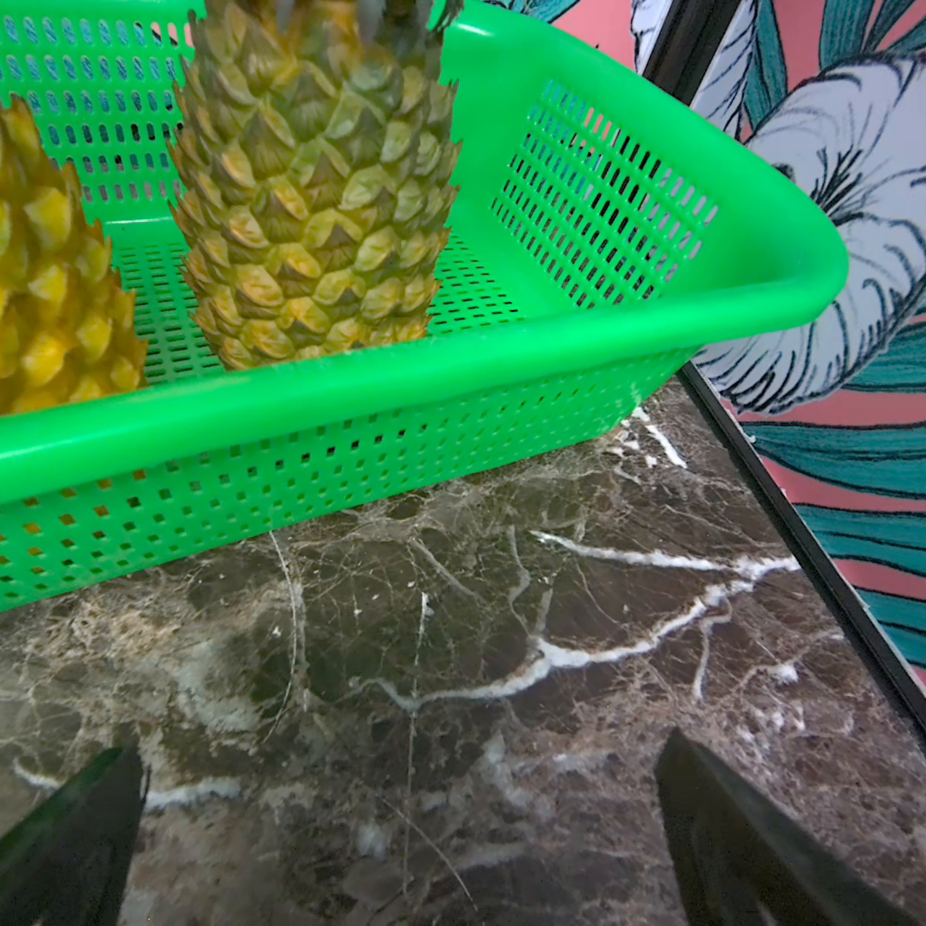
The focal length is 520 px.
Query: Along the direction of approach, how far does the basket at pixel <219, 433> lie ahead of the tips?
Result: 2.5 cm
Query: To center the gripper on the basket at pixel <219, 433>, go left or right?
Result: left
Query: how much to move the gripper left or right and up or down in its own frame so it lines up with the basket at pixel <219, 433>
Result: left: 3.2 cm / up: 5.2 cm
